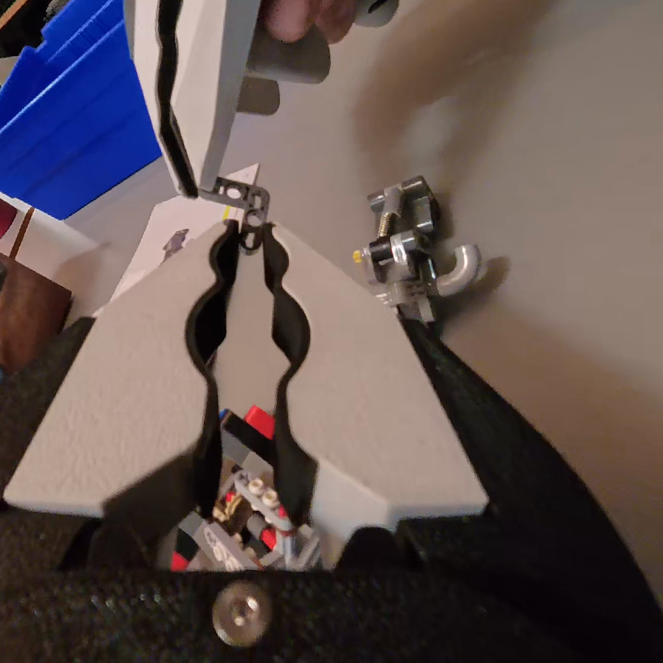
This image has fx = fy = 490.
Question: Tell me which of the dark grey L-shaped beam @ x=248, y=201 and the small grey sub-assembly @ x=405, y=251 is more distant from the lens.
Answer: The small grey sub-assembly

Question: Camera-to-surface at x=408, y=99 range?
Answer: 0.263 metres

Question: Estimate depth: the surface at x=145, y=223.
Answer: 0.358 metres

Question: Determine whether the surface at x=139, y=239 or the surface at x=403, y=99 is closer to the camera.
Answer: The surface at x=403, y=99

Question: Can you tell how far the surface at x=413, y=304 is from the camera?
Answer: 0.189 metres

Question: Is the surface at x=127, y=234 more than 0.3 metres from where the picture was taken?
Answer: Yes

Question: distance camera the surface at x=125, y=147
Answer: 0.377 metres

